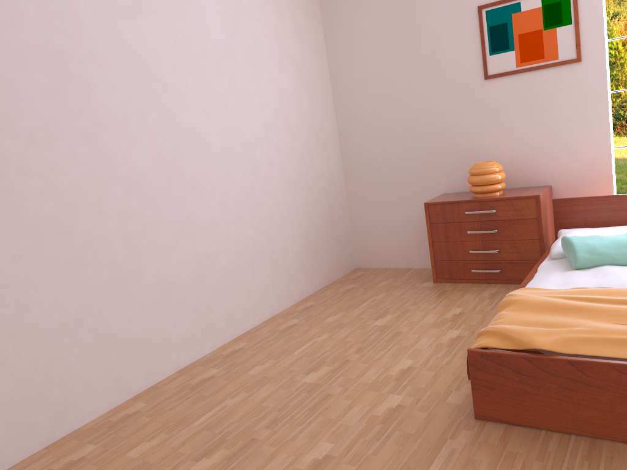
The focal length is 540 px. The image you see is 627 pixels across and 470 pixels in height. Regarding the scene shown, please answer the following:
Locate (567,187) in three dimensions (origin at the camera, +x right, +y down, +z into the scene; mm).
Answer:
(1802, -337, 3856)

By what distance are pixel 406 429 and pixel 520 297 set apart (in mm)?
812

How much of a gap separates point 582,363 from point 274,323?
2222mm

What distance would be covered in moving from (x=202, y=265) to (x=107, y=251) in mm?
684

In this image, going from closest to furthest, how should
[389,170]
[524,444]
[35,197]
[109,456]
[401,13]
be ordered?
[524,444] → [109,456] → [35,197] → [401,13] → [389,170]

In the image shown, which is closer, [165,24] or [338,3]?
[165,24]

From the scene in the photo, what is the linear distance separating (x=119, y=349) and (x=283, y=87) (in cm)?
227

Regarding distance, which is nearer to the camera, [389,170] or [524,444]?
[524,444]

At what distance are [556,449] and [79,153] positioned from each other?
2.45m

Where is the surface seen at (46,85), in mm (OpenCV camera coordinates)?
(-1257, -703, 2559)

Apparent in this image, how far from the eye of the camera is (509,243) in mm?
3761

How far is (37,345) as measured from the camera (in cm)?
248

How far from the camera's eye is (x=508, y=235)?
375 cm

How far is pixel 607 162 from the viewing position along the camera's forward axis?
12.1ft

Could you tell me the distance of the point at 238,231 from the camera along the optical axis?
364 cm

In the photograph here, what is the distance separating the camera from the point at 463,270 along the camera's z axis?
399cm

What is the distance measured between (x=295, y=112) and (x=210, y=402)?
2391 mm

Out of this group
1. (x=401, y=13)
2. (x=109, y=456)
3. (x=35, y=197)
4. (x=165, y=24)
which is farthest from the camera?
(x=401, y=13)

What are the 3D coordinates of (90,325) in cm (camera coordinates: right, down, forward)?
(-111, 45, 271)

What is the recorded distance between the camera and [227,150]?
11.7ft

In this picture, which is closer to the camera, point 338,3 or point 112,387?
point 112,387

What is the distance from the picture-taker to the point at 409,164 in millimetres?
4461

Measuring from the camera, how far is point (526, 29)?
377 cm
